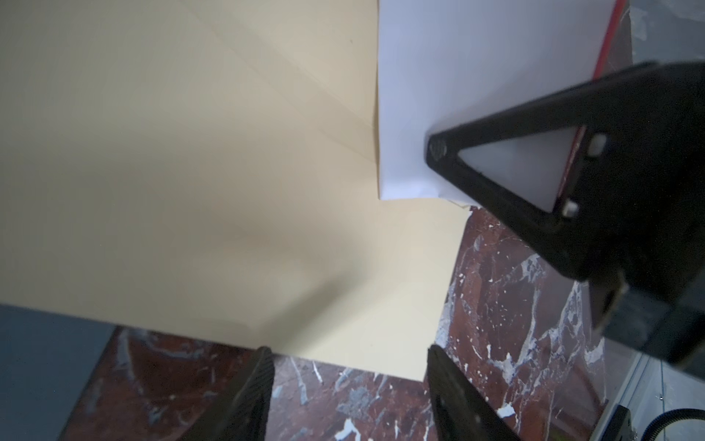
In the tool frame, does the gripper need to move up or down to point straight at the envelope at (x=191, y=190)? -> up
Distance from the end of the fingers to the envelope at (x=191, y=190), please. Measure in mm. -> 84 millimeters
